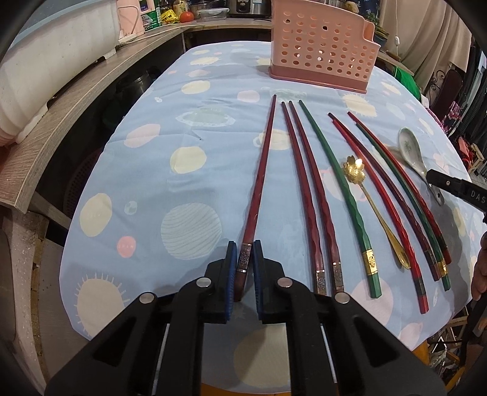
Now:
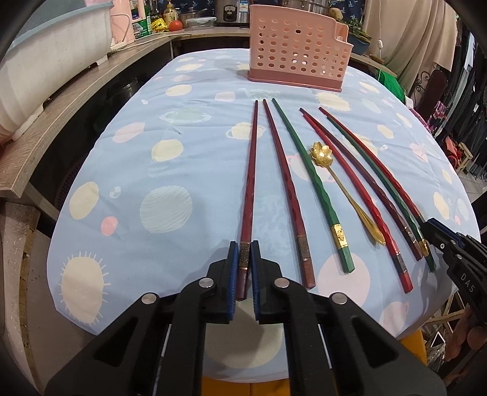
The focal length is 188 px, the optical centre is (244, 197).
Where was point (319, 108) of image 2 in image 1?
[347, 113]
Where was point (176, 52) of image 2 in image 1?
[189, 43]
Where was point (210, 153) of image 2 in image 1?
[237, 165]
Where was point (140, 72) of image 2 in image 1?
[151, 65]
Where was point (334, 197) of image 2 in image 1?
[366, 219]
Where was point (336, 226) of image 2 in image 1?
[369, 252]
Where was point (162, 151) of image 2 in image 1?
[182, 160]
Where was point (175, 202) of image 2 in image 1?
[201, 223]
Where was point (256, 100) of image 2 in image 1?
[282, 101]
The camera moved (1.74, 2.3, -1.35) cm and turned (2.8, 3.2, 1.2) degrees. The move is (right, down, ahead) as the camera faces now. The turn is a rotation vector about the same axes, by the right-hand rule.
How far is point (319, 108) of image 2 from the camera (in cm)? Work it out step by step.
Match in image 1: (347, 113)
Lens distortion: too large to triangulate
Depth: about 24.0 cm
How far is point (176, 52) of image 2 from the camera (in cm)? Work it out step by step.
Match in image 1: (189, 43)
Lens distortion: too large to triangulate
Depth: about 62.7 cm
